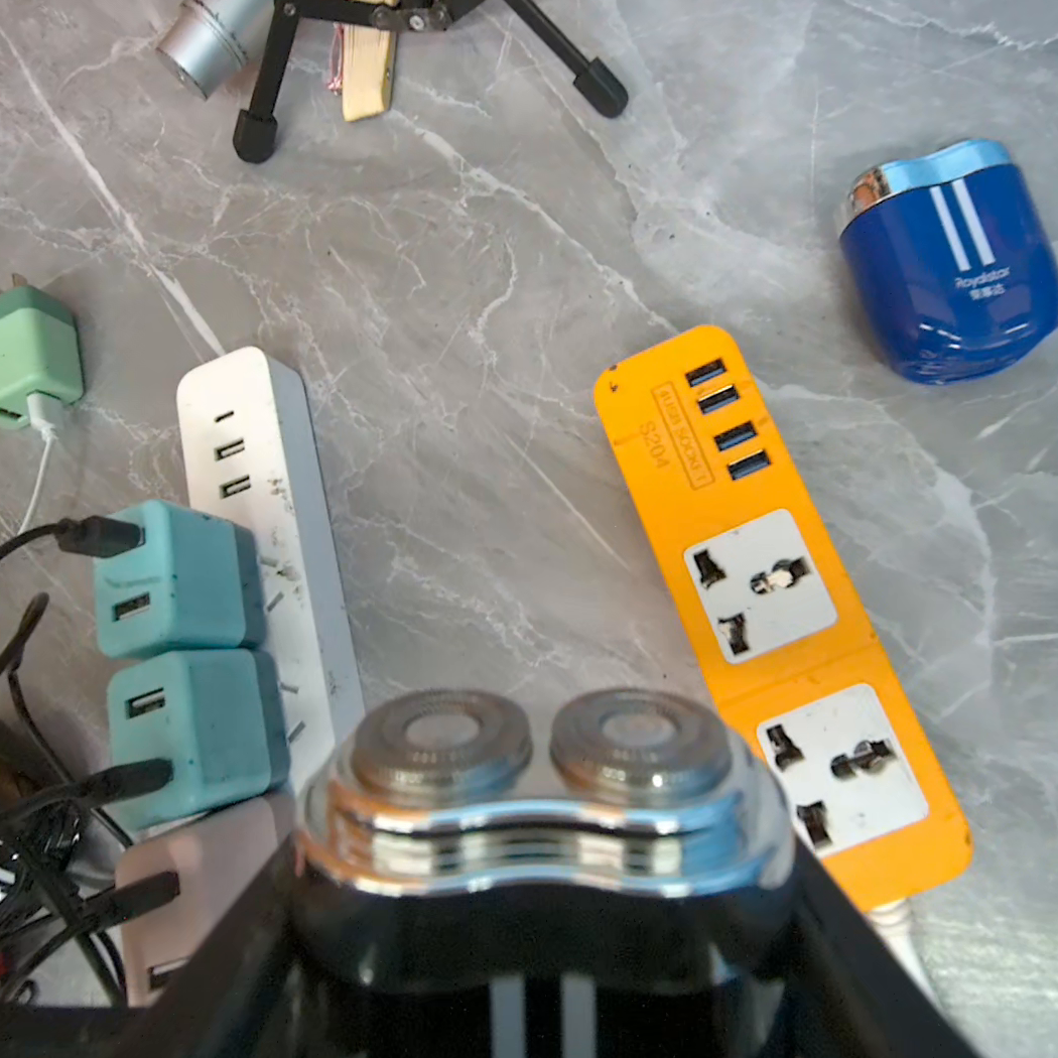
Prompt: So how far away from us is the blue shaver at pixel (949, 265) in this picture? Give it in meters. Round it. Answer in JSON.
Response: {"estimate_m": 0.21}

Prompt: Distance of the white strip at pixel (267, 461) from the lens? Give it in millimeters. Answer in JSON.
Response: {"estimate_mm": 246}

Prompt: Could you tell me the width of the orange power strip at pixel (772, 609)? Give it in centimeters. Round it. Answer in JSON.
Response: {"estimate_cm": 5}

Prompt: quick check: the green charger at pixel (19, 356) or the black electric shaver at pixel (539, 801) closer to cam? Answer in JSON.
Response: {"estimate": "black electric shaver"}

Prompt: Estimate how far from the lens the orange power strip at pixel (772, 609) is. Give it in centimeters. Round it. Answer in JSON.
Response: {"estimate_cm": 20}

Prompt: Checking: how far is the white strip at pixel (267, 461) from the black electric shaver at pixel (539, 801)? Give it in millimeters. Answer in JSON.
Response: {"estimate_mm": 210}

